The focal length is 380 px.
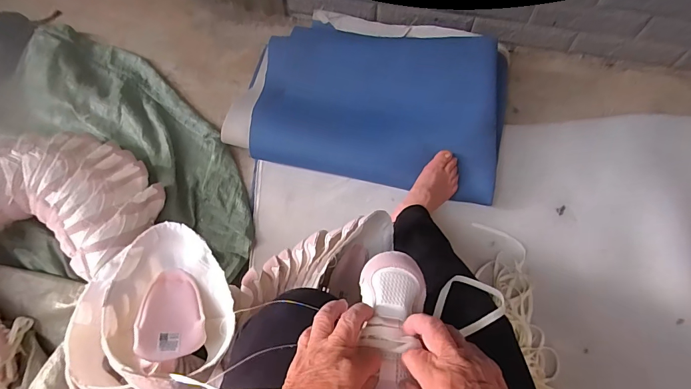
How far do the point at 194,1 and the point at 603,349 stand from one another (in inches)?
51.28

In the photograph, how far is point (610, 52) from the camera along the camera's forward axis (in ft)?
3.028

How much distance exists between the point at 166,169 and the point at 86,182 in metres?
0.149

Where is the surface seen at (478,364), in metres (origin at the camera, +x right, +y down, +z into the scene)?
(0.106, 0.136, 0.300)

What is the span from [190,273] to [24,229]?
533 mm

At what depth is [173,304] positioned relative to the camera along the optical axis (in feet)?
1.649

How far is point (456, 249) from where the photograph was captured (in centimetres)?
76.1

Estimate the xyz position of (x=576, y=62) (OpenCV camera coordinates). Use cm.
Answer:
(59.0, -33.6, 96.0)

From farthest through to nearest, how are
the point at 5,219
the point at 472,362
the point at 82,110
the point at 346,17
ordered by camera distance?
the point at 346,17, the point at 82,110, the point at 5,219, the point at 472,362

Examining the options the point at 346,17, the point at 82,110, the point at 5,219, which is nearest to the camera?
the point at 5,219

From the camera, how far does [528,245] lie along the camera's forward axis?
0.809 metres

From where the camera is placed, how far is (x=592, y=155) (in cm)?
81.1

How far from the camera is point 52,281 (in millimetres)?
722

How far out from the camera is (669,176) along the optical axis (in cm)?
78.2

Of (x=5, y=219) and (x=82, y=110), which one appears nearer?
(x=5, y=219)

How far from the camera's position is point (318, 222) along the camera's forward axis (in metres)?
0.801

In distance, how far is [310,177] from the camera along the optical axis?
2.695 ft

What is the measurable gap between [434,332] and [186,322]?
340mm

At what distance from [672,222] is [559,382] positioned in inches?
15.69

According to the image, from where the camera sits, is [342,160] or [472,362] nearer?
[472,362]

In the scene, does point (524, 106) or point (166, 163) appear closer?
point (166, 163)

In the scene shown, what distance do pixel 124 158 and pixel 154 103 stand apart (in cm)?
19.0

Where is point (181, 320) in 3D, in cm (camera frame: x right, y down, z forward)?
(-21.6, 16.5, 49.5)
